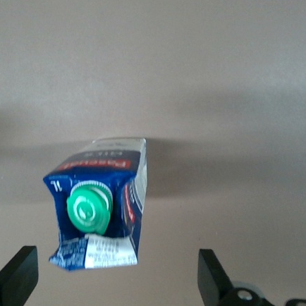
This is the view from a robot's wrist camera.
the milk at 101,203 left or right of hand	Left.
